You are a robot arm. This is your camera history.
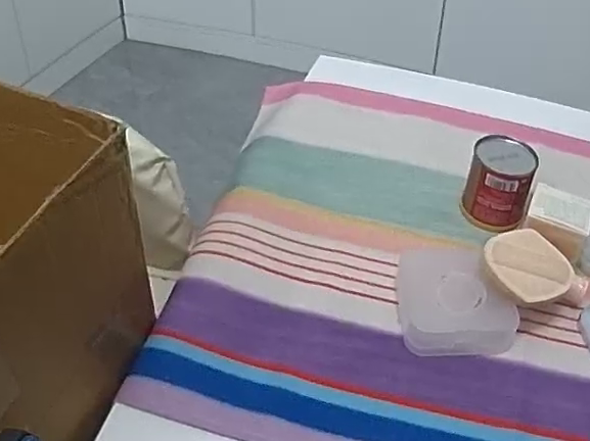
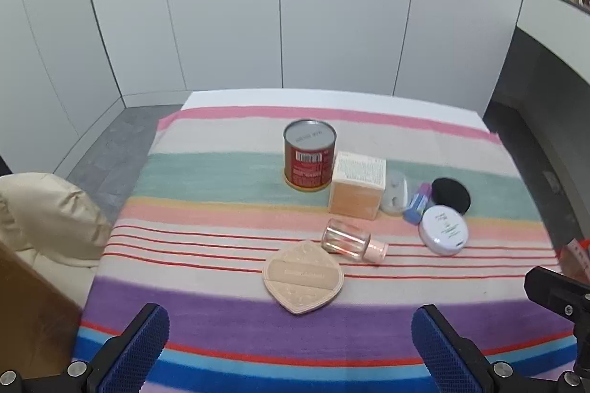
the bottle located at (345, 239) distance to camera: 26 centimeters
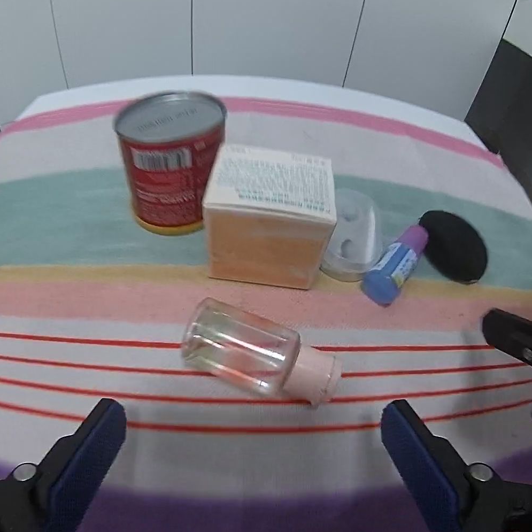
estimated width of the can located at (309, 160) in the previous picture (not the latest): 5 centimeters
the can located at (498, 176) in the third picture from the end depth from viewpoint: 48 centimeters
